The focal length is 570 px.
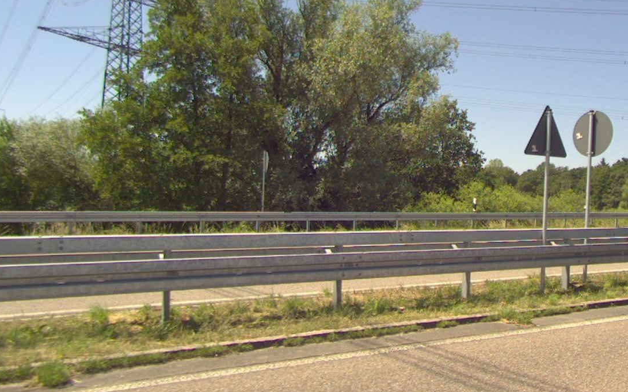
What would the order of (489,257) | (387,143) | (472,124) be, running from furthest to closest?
(472,124) → (387,143) → (489,257)

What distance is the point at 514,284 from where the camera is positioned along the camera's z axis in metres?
8.46

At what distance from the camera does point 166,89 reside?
93.0 ft

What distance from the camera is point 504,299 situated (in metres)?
7.47

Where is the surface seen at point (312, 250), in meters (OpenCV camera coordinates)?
(0.00, 0.60, 6.47)

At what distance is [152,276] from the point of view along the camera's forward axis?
589 cm

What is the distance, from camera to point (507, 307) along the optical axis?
6.73m

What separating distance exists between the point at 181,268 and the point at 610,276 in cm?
697

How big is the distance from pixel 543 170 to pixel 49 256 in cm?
646

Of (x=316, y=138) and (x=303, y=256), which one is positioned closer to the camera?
(x=303, y=256)

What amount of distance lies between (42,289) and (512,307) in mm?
5057

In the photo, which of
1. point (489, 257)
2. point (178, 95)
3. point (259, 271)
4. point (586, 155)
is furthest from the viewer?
point (178, 95)

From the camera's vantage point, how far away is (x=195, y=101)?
29.3 meters

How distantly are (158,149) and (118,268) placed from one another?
23.9 metres

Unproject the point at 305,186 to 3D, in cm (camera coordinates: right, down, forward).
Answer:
(-41, -49, 3168)

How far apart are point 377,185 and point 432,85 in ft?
21.7

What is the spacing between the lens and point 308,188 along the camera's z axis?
31.6 m

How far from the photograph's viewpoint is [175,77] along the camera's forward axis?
2734 cm

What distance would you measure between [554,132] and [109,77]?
24971 mm

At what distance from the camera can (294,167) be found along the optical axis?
3193cm

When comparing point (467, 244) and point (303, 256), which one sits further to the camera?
point (467, 244)

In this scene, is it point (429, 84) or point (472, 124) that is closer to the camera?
point (429, 84)

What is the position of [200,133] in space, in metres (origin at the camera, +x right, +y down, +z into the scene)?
(-5.00, -2.68, 26.12)
